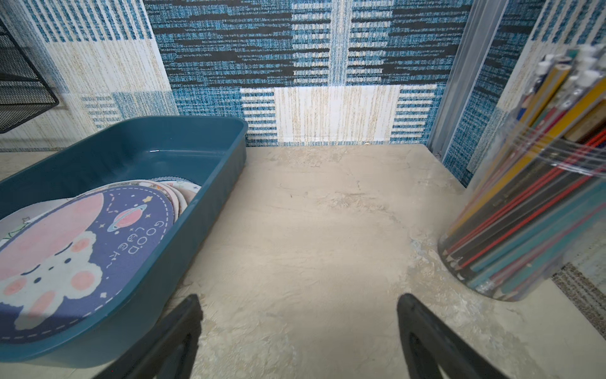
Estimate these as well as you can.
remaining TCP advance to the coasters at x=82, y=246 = 10.9 centimeters
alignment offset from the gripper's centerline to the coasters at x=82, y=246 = Left 22.8 centimeters, down 6.2 centimeters
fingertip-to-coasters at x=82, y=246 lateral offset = Left 22.8 centimeters
